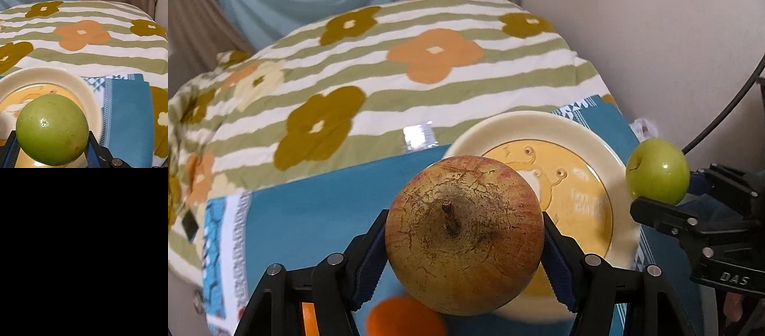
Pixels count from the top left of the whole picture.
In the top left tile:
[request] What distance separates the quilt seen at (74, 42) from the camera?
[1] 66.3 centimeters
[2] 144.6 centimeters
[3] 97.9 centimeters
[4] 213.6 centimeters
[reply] 1
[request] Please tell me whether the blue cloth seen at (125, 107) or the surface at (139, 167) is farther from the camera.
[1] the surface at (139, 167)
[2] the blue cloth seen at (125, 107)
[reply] 2
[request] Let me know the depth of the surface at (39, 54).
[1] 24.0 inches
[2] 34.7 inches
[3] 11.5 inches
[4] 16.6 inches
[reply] 1
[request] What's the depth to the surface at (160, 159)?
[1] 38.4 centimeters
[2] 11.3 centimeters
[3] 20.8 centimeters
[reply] 1
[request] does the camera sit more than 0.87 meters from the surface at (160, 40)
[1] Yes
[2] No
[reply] 2
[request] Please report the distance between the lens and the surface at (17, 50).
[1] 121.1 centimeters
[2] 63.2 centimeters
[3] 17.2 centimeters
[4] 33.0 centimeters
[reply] 2
